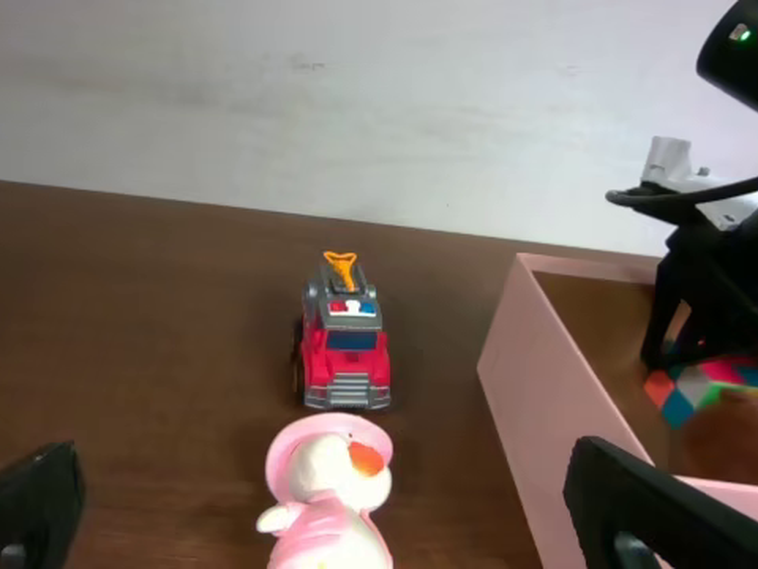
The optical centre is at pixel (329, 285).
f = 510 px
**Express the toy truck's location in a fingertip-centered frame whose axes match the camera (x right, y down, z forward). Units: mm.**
(8, 6, 223)

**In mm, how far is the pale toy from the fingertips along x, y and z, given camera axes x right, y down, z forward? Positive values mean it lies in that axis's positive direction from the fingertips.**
(3, 46, 156)

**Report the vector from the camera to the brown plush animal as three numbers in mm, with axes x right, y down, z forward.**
(254, 93, 302)

